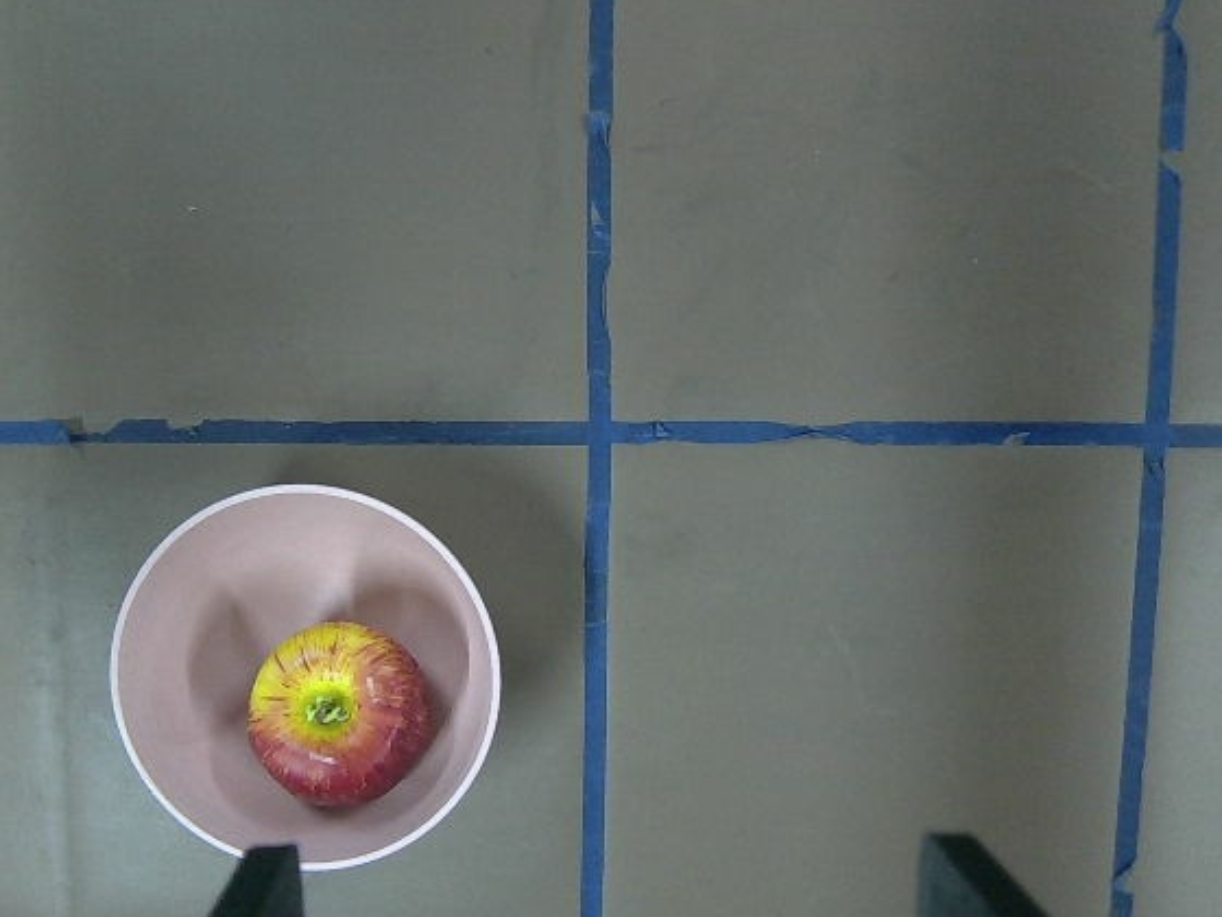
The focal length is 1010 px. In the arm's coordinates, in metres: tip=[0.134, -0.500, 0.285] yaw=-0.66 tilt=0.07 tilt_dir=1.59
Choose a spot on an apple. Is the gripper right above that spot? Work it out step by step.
Apple: at (337, 715)
Where the gripper would land: (588, 605)
Gap right in the picture ≈ -0.097 m
Gap up in the picture ≈ -0.031 m
Picture right, in the arm's axes = (cos(yaw), sin(yaw)) = (cos(-0.66), sin(-0.66)) = (0.790, -0.613)
Picture up, in the arm's axes = (-sin(yaw), cos(yaw)) = (0.613, 0.790)
Move = gap right · picture right + gap up · picture up = -0.097 · (0.790, -0.613) + (-0.031) · (0.613, 0.790) = (-0.096, 0.035) m
Goal = tip + move = (0.134, -0.500) + (-0.096, 0.035) = (0.038, -0.465) m
Distance to move = √((-0.096)² + 0.035²) = 0.102 m
Lined up (within 0.02 m)? 0.102 ≥ 0.02, so no
